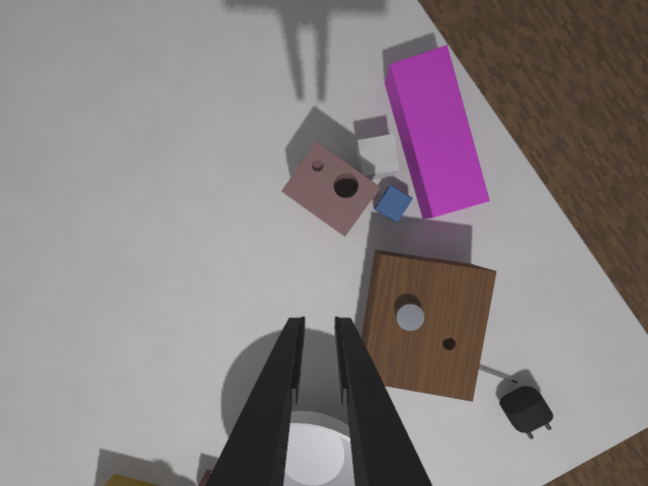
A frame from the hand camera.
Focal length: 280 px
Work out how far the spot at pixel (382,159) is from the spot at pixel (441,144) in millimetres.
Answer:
52 millimetres
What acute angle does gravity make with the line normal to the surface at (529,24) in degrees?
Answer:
0 deg
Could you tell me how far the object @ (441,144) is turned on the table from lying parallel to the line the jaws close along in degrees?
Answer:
73 deg
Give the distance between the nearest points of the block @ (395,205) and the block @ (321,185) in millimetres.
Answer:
7 millimetres
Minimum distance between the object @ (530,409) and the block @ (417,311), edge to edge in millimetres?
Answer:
51 millimetres
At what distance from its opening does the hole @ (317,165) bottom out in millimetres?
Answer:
5 millimetres
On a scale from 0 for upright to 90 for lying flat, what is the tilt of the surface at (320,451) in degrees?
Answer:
90 deg
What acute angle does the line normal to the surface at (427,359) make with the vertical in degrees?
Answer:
0 deg
